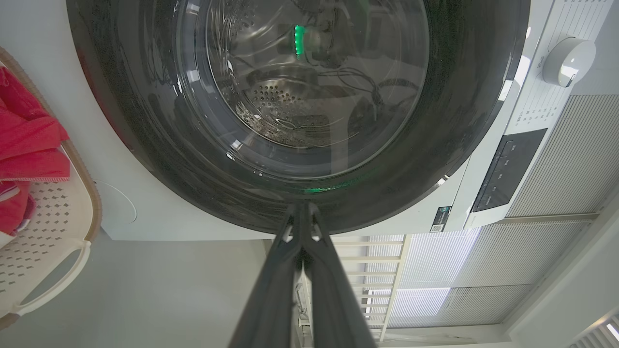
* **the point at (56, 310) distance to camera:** 399 millimetres
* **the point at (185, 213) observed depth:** 422 millimetres
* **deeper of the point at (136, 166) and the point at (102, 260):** The point at (102, 260)
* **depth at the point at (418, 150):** 331 millimetres
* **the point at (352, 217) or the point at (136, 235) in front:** The point at (352, 217)
